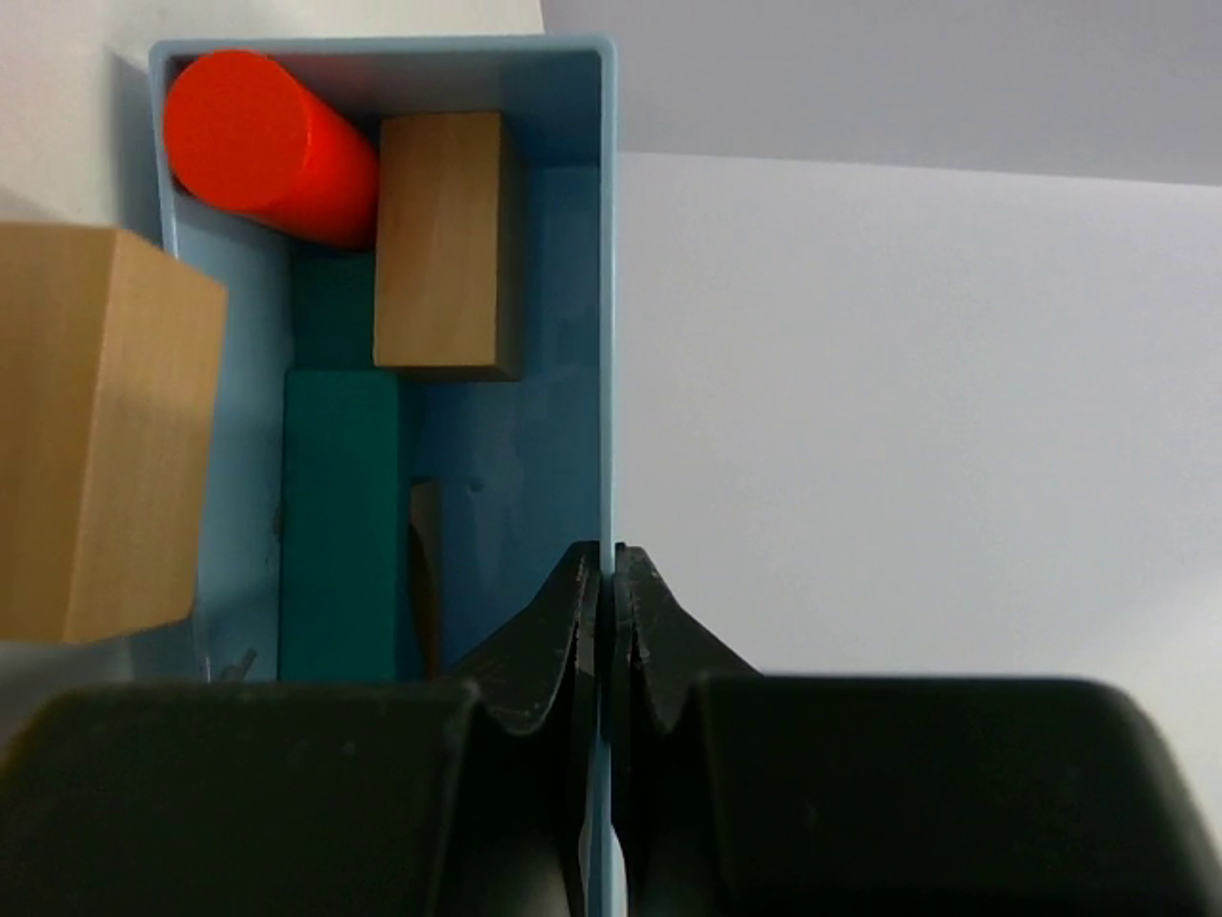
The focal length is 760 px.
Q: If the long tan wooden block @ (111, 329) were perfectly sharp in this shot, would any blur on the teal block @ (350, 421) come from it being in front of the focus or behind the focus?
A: behind the focus
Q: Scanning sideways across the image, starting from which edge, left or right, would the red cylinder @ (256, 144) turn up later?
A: right
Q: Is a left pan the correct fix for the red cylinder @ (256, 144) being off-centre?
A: yes
